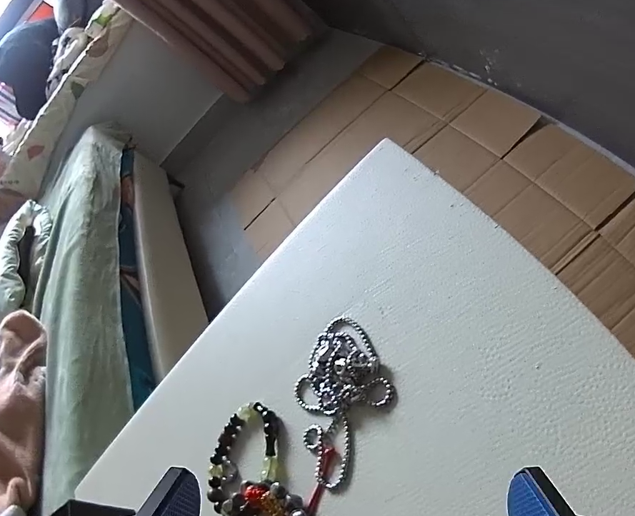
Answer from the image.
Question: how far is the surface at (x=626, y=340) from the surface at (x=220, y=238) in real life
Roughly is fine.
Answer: 42 inches

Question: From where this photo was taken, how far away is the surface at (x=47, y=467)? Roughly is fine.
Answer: 17 inches

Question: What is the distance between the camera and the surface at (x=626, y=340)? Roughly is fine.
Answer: 19 inches

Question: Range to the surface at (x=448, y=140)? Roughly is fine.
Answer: 35 inches

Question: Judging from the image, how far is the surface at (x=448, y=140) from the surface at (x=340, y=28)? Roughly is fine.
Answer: 34 inches

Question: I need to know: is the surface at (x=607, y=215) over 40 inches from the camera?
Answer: Nope

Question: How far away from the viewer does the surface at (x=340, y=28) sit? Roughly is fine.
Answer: 58 inches

